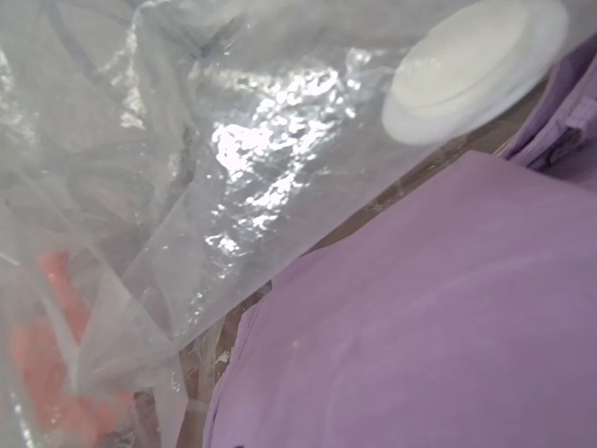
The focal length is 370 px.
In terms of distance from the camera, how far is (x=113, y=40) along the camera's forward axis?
584mm

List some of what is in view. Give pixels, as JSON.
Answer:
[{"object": "lilac trousers", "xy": [494, 348]}]

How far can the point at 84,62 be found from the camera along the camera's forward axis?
54.0 cm

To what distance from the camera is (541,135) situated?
19.5cm

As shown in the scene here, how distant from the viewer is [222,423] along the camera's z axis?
226 millimetres
